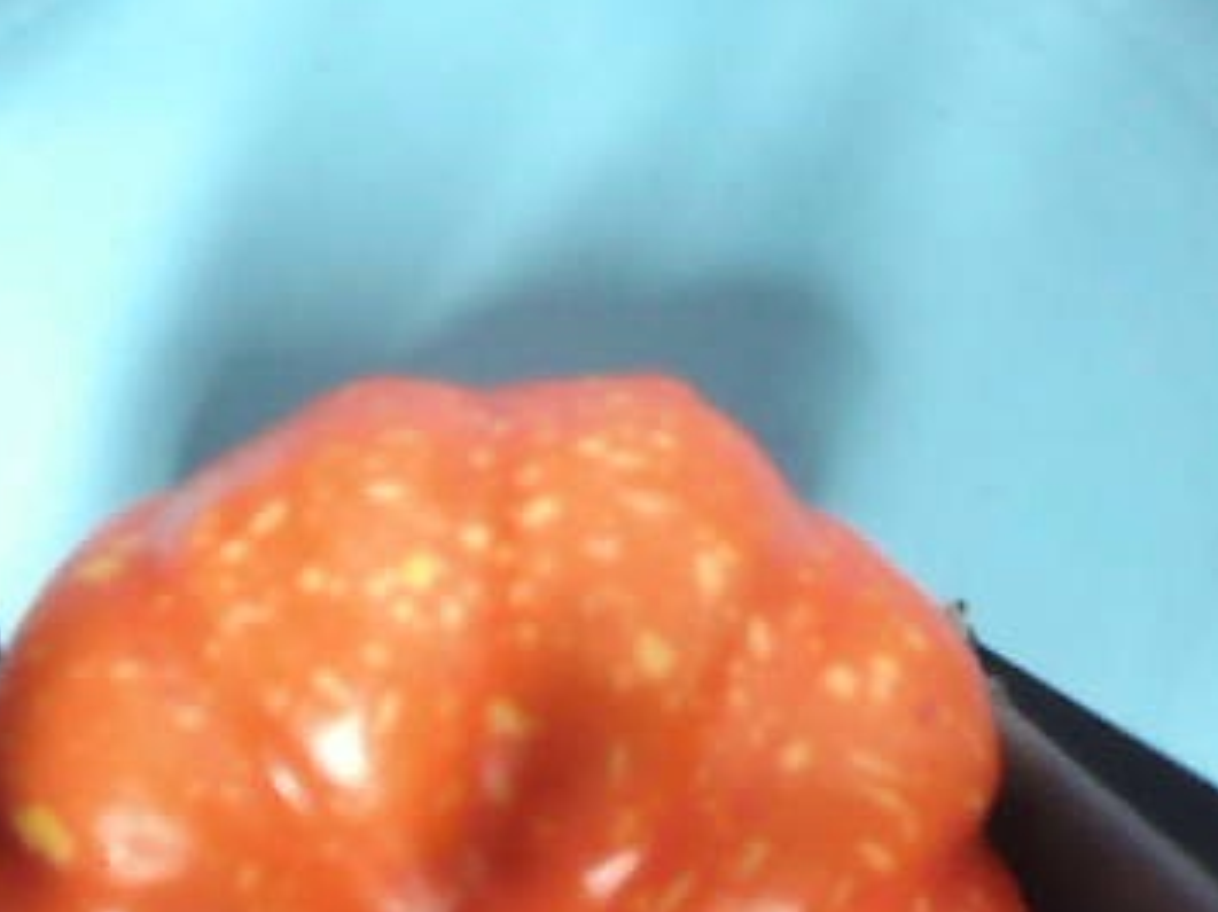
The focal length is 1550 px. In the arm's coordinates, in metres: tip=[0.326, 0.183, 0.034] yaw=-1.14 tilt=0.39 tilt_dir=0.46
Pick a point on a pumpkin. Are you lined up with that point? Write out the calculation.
Pumpkin: pixel (476, 724)
Spot straight below the gripper: (466, 670)
Error right in the picture ≈ 0.001 m
Error up in the picture ≈ 0.004 m
Picture right, in the arm's axes = (cos(yaw), sin(yaw)) = (cos(-1.14), sin(-1.14)) = (0.418, -0.909)
Picture up, in the arm's axes = (-sin(yaw), cos(yaw)) = (0.909, 0.418)
Move = error right · picture right + error up · picture up = 0.001 · (0.418, -0.909) + 0.004 · (0.909, 0.418) = (0.004, 0.001) m
New position = tip + move = (0.326, 0.183) + (0.004, 0.001) = (0.330, 0.184) m
Length of the move = √(0.004² + 0.001²) = 0.004 m
Lined up (within 0.02 m)? 0.004 < 0.02, so yes
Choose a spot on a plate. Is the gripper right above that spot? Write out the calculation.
Plate: pixel (476, 1)
Spot straight below the gripper: (466, 670)
Error right in the picture ≈ 0.000 m
Error up in the picture ≈ 0.062 m
Picture right, in the arm's axes = (cos(yaw), sin(yaw)) = (cos(-1.14), sin(-1.14)) = (0.418, -0.909)
Picture up, in the arm's axes = (-sin(yaw), cos(yaw)) = (0.909, 0.418)
Move = error right · picture right + error up · picture up = 0.000 · (0.418, -0.909) + 0.062 · (0.909, 0.418) = (0.056, 0.026) m
New position = tip + move = (0.326, 0.183) + (0.056, 0.026) = (0.382, 0.209) m
Length of the move = √(0.056² + 0.026²) = 0.062 m
Lined up (within 0.02 m)? 0.062 ≥ 0.02, so no
